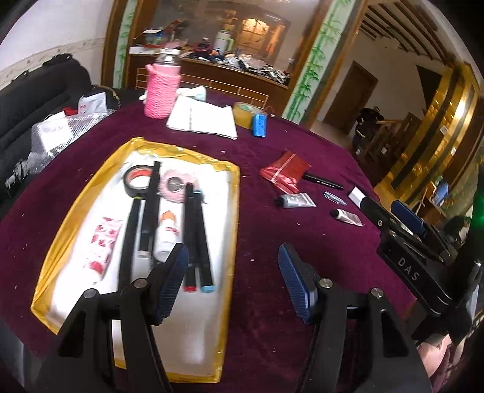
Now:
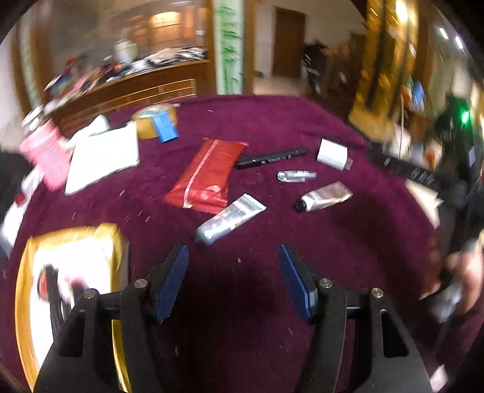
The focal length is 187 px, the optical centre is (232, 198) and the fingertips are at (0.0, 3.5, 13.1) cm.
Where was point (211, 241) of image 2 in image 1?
[287, 205]
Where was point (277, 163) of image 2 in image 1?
[325, 186]
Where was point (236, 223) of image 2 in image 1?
[301, 204]
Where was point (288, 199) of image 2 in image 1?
[328, 208]
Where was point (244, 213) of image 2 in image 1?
[306, 201]
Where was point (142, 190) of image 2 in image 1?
[239, 158]
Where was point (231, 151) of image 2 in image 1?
[303, 165]
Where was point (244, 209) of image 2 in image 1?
[306, 199]
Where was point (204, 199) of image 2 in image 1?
[286, 183]
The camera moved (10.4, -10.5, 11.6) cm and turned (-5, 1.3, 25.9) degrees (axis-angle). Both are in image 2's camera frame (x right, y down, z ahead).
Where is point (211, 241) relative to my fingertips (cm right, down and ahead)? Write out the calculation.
Same point in image 1: (287, 205)
Lens distortion: small
With the camera's turn undone = (287, 205) rotated by (5, -1.3, -25.9) degrees = (277, 165)
Parallax in y = 165 − 241 = -76 px
Pixels from centre = 165 − 198 = -33 px
Depth = (focal length × move down − pixels from centre × move ahead) ÷ parallax = (187 × (-10.5) − (-33) × 11.6) ÷ (-76) = (-1963.5 − (-382.8)) ÷ (-76) = -1580.7 ÷ (-76) = 20.8 cm
Right of the camera ≈ -2.5 cm
Down from the camera ≈ 4.8 cm
Offset = (right, down, depth) − fingertips = (-2.5, 4.8, 20.8) − (0.0, 3.5, 13.1) = (-2.5, 1.3, 7.7) cm
Between the fingers? no
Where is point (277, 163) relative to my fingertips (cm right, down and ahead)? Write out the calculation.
Same point in image 1: (325, 186)
Lens distortion: too large to triangulate
Depth ≈ 31.8 cm
Right of the camera ≈ 7.8 cm
Down from the camera ≈ -6.2 cm
Offset = (right, down, depth) − fingertips = (7.8, -6.2, 31.8) − (0.0, 3.5, 13.1) = (7.8, -9.7, 18.7) cm
Between the fingers? no
